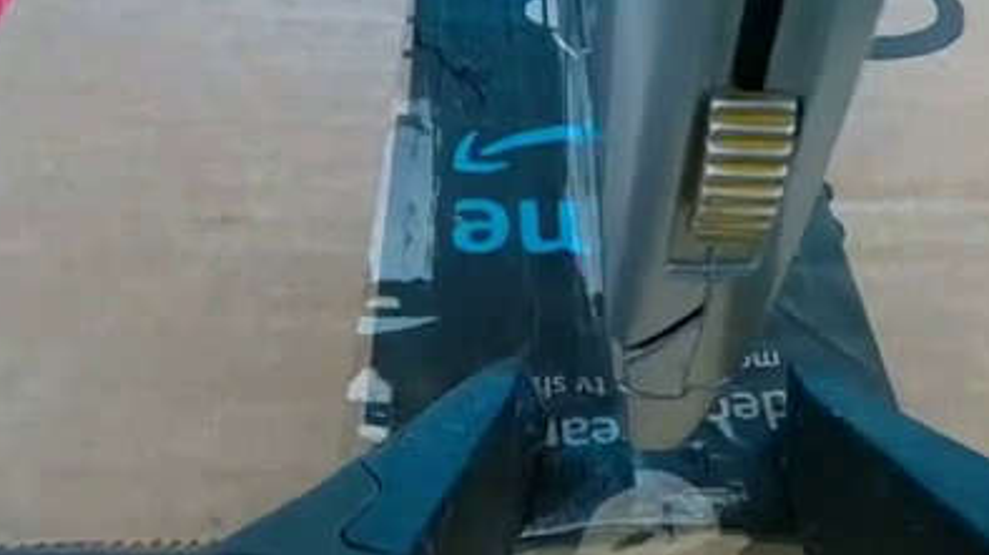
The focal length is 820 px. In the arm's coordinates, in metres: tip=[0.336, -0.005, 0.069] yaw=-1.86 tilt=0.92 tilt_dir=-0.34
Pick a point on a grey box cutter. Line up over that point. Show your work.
Grey box cutter: pixel (766, 41)
Where the gripper would land: (644, 415)
Gap right in the picture ≈ 0.002 m
Gap up in the picture ≈ 0.007 m
Picture right, in the arm's axes = (cos(yaw), sin(yaw)) = (cos(-1.86), sin(-1.86)) = (-0.285, -0.958)
Picture up, in the arm's axes = (-sin(yaw), cos(yaw)) = (0.958, -0.285)
Move = gap right × picture right + gap up × picture up = 0.002 × (-0.285, -0.958) + 0.007 × (0.958, -0.285) = (0.006, -0.004) m
Target = tip + move = (0.336, -0.005) + (0.006, -0.004) = (0.342, -0.009) m
Distance to move = √(0.006² + (-0.004)²) = 0.007 m
Lined up before the move (within 0.02 m)? 0.007 < 0.02, so yes
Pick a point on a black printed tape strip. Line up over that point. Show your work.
Black printed tape strip: pixel (488, 167)
Where the gripper would land: (644, 415)
Gap right in the picture ≈ -0.023 m
Gap up in the picture ≈ 0.041 m
Picture right, in the arm's axes = (cos(yaw), sin(yaw)) = (cos(-1.86), sin(-1.86)) = (-0.285, -0.958)
Picture up, in the arm's axes = (-sin(yaw), cos(yaw)) = (0.958, -0.285)
Move = gap right × picture right + gap up × picture up = -0.023 × (-0.285, -0.958) + 0.041 × (0.958, -0.285) = (0.046, 0.010) m
Target = tip + move = (0.336, -0.005) + (0.046, 0.010) = (0.382, 0.005) m
Distance to move = √(0.046² + 0.010²) = 0.047 m
Lined up before the move (within 0.02 m)? 0.047 ≥ 0.02, so no
